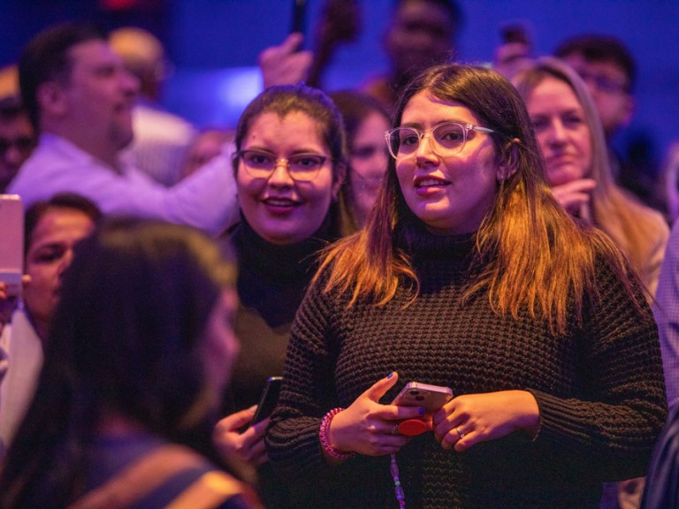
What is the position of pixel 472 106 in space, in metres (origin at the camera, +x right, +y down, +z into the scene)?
(0.32, -0.36, 4.84)

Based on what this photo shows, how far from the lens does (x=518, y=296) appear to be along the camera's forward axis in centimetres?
455

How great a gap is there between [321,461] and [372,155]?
224cm

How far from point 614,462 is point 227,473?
1.25 meters

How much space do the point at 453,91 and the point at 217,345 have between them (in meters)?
1.64

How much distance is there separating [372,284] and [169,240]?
61.5 inches

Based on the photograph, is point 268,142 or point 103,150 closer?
point 268,142

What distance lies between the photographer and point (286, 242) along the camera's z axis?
18.6ft

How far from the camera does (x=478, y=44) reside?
13555 millimetres

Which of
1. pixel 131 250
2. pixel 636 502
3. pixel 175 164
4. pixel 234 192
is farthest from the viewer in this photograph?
pixel 175 164

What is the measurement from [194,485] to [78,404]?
252mm

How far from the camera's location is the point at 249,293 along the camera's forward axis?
561 cm

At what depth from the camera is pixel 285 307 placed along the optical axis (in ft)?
18.1

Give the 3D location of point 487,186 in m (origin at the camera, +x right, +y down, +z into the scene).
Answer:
(0.36, -0.17, 4.86)

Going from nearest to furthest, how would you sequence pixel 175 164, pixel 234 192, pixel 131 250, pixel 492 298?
pixel 131 250
pixel 492 298
pixel 234 192
pixel 175 164

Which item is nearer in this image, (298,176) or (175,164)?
(298,176)

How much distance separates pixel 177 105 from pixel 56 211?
857 cm

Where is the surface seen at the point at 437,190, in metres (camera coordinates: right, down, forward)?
(0.23, -0.15, 4.79)

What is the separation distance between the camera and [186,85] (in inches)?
583

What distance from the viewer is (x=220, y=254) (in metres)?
3.44

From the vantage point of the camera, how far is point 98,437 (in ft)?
10.4

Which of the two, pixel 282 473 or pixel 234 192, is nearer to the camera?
pixel 282 473

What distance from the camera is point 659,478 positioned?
4.22 m
